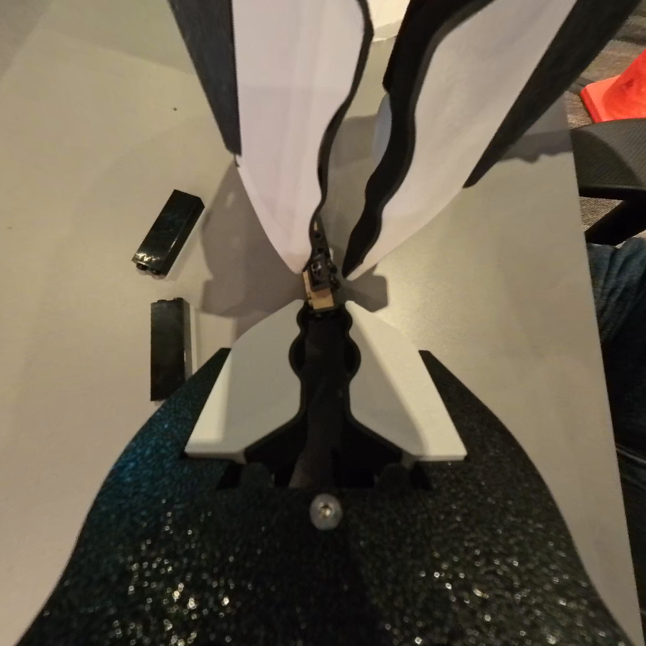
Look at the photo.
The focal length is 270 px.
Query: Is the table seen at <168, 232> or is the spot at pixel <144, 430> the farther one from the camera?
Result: The table seen at <168, 232>, by depth.
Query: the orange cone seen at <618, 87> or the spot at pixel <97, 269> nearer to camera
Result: The spot at pixel <97, 269> is the nearer one.
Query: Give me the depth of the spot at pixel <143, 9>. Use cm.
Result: The depth is 20.4 cm.
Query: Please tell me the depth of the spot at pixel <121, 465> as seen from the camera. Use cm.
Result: Estimated at 6.0 cm.
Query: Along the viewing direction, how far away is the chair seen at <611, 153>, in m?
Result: It's about 0.256 m away.
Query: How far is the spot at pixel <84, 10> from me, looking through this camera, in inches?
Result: Looks like 7.9 in.
